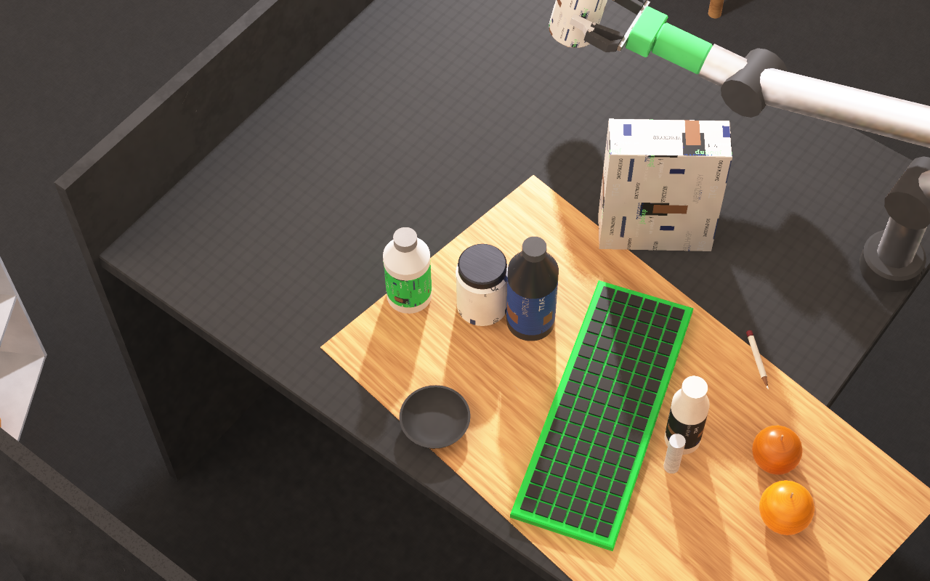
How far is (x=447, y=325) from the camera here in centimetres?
199.2

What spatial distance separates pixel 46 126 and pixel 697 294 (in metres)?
1.589

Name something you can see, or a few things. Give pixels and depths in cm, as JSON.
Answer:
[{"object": "keyboard", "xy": [602, 416], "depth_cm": 190.2}, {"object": "pen", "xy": [757, 356], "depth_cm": 195.4}]

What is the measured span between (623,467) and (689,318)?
0.775 ft

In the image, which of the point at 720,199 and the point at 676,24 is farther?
the point at 676,24

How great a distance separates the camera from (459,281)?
1.929m

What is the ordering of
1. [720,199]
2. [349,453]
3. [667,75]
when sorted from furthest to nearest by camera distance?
[349,453] → [667,75] → [720,199]

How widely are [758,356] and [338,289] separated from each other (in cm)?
55.7

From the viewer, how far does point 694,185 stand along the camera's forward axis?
1.928 meters

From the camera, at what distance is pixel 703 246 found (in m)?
2.042

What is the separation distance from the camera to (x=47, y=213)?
9.661 feet

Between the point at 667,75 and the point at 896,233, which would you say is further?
the point at 667,75

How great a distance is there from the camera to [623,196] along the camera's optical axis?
195.3 cm

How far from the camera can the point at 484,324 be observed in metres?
1.983

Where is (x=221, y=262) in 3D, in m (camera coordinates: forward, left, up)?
(2.052, 0.329, 0.038)

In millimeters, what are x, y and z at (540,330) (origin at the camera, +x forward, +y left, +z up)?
(1960, -98, -51)

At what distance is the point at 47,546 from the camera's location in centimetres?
201.2

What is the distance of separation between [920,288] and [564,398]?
1.177m
